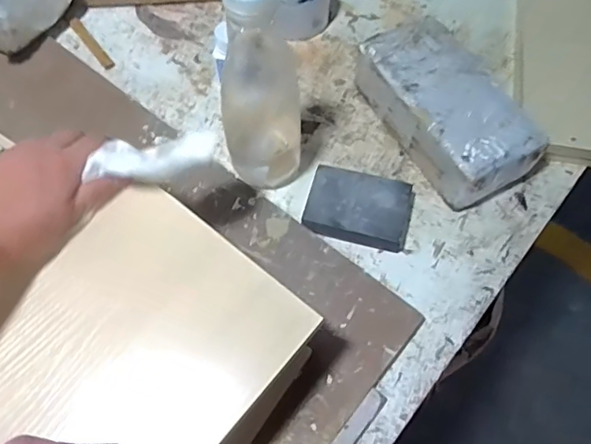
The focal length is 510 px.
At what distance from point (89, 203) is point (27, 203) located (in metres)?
0.046

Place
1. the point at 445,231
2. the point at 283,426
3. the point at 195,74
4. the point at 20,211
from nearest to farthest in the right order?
the point at 20,211 → the point at 283,426 → the point at 445,231 → the point at 195,74

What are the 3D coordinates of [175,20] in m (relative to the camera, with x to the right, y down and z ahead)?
(-0.156, -0.262, 0.659)

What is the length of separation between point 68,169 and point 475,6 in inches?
22.12

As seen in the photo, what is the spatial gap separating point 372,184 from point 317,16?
0.248 meters

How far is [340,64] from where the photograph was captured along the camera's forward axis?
625 mm

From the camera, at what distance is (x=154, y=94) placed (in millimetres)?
601

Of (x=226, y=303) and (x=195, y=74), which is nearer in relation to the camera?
(x=226, y=303)

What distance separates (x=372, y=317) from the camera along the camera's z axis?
460mm

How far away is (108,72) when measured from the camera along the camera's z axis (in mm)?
615

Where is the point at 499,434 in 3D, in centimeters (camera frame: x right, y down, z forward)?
(50.5, 52.4, 126.2)

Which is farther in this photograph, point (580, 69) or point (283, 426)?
point (580, 69)

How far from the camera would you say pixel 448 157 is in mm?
490

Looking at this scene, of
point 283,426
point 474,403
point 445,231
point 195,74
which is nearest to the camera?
point 283,426

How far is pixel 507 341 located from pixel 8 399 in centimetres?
126.9

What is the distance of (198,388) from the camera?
1.090 ft

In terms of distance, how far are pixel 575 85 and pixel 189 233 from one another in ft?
1.619

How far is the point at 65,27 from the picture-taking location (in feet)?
2.100

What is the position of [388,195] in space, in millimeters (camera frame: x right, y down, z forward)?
(93, -27, 512)

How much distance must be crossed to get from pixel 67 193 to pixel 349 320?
0.844 feet

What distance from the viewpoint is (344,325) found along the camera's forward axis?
45.7cm

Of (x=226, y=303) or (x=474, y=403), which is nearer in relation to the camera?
(x=226, y=303)

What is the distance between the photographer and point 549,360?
4.217ft
